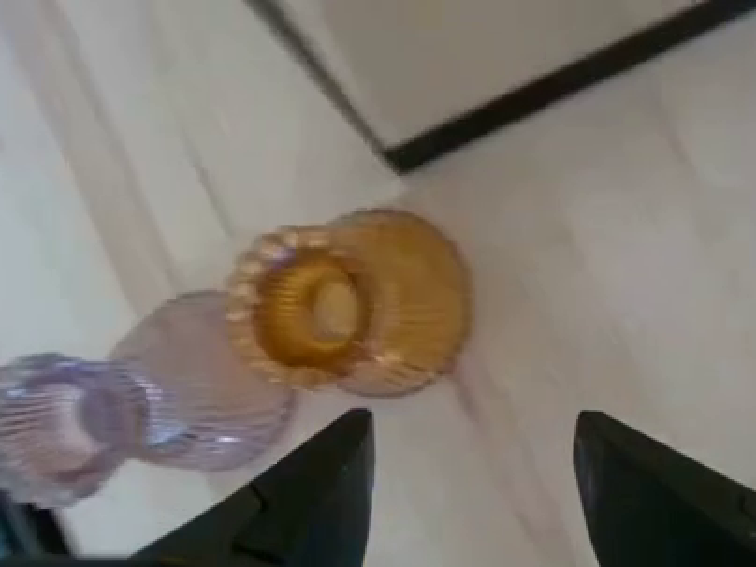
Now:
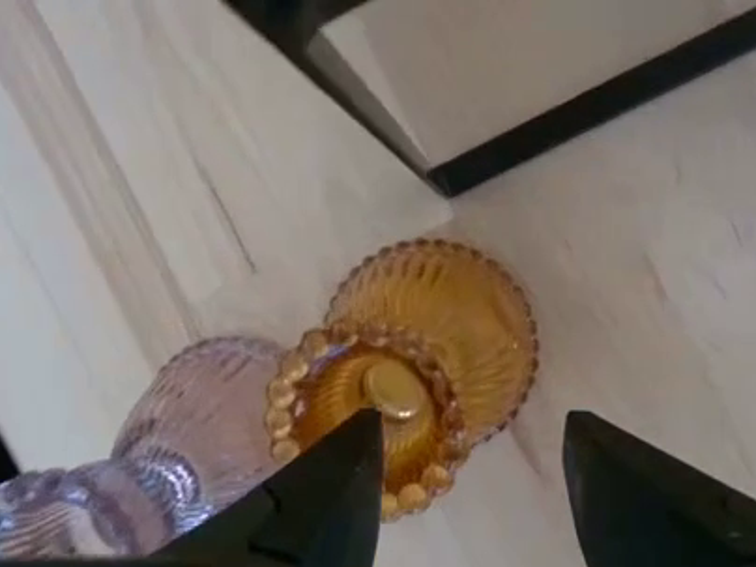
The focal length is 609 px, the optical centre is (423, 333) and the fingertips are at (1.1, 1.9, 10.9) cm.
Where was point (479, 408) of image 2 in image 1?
[414, 339]
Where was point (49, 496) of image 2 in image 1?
[50, 378]
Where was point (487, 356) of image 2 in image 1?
[427, 304]
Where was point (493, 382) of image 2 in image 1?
[430, 325]
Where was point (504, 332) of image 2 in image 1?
[443, 286]
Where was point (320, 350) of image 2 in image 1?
[273, 252]
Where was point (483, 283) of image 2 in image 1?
[426, 241]
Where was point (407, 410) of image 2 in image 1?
[346, 327]
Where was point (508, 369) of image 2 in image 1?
[444, 318]
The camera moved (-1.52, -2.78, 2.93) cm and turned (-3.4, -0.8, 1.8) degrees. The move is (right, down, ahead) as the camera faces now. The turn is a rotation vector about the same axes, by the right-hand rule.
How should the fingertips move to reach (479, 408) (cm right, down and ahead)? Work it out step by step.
In image 1: (414, 339)
Lens distortion: small
Without the rotation = (414, 339) rotated by (3.4, 0.8, -1.8) degrees = (422, 303)
Shift in y = 303 - 408 = -105 px
Pixels from centre = 303 - 333 = -30 px
Depth = (focal length · move down - pixels from centre · move ahead) / shift = (609 · (-2.78) - (-30) · 2.93) / (-105) = (-1693.02 - (-87.9)) / (-105) = -1605.12 / (-105) = 15.3 cm
Right of the camera = (x - centre x) · depth / focal length = (479 - 423) · 15.3 / 609 = 1.4 cm
Down from the camera = (y - centre y) · depth / focal length = (408 - 333) · 15.3 / 609 = 1.9 cm
From the fingertips = (right, down, depth) - fingertips = (1.4, 1.9, 15.3) - (1.1, 1.9, 10.9) = (0.3, 0.0, 4.4) cm
Is that point where the fingertips would close? no
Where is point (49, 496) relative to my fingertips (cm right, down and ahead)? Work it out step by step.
In image 1: (50, 378)
Lens distortion: small
Without the rotation = (50, 378) rotated by (3.4, 0.8, -1.8) degrees = (64, 353)
Shift in y = 353 - 496 = -143 px
Pixels from centre = 353 - 333 = 20 px
Depth = (focal length · move down - pixels from centre · move ahead) / shift = (609 · (-2.78) - 20 · 2.93) / (-143) = (-1693.02 - 58.6) / (-143) = -1751.62 / (-143) = 12.2 cm
Right of the camera = (x - centre x) · depth / focal length = (49 - 423) · 12.2 / 609 = -7.5 cm
Down from the camera = (y - centre y) · depth / focal length = (496 - 333) · 12.2 / 609 = 3.3 cm
From the fingertips = (right, down, depth) - fingertips = (-7.5, 3.3, 12.2) - (1.1, 1.9, 10.9) = (-8.6, 1.4, 1.3) cm
Is that point where the fingertips would close? no
